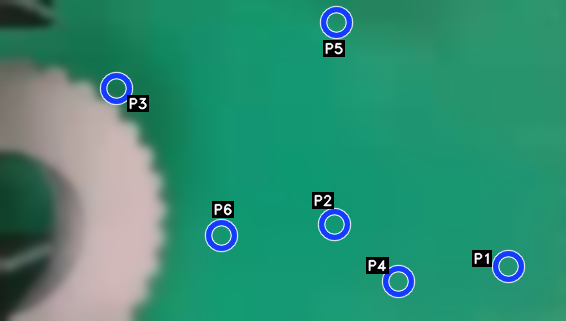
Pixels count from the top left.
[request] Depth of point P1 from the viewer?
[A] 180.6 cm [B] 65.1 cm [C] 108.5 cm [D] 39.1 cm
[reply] [D] 39.1 cm
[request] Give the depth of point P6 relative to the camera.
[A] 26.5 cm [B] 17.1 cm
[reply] [A] 26.5 cm
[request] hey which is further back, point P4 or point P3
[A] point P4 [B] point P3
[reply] [A] point P4
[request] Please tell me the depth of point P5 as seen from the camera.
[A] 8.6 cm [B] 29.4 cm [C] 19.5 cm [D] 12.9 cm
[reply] [B] 29.4 cm
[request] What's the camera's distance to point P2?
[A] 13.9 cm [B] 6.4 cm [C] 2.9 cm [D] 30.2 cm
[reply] [D] 30.2 cm
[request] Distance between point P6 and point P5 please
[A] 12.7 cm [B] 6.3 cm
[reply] [A] 12.7 cm
